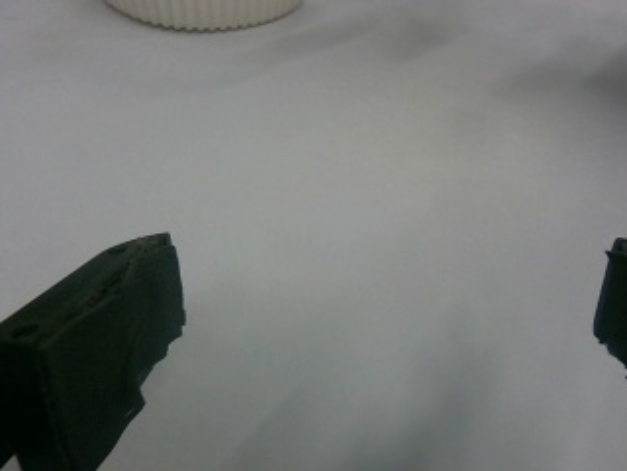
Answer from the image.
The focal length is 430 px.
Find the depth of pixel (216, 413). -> 129 millimeters
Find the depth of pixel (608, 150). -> 245 millimeters
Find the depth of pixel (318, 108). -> 239 millimeters
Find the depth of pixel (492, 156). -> 227 millimeters
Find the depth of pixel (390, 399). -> 135 millimeters
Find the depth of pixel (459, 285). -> 168 millimeters
